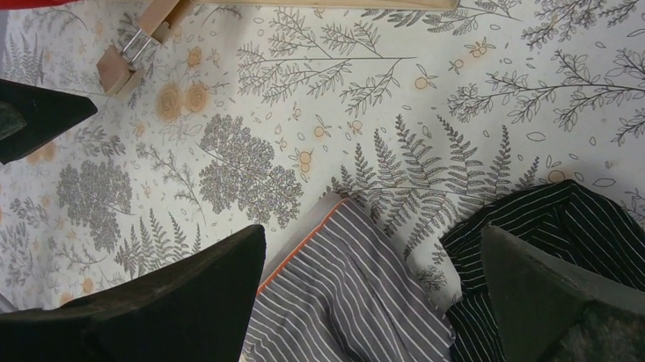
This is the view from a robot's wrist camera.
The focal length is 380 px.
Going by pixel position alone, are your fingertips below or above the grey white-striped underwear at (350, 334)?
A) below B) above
B)
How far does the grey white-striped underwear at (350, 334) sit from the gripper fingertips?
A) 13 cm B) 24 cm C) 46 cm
A)
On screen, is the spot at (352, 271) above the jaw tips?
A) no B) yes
A)
